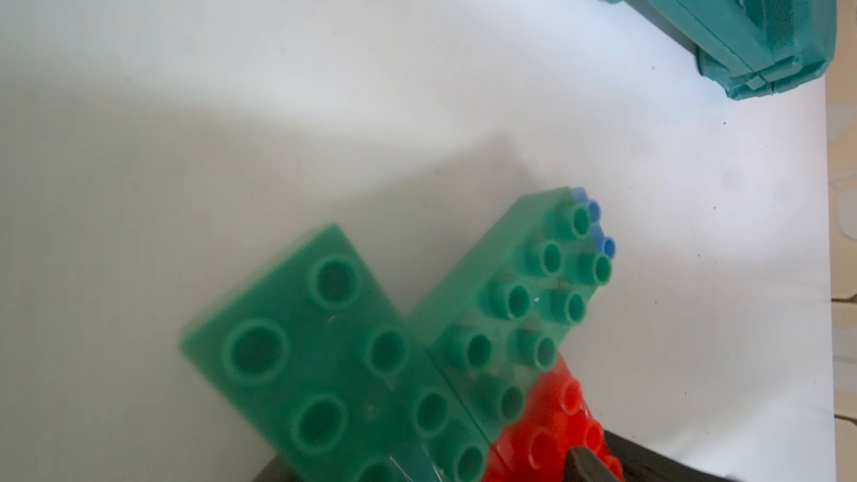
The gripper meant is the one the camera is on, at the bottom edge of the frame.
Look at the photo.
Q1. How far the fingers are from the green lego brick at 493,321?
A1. 38 millimetres

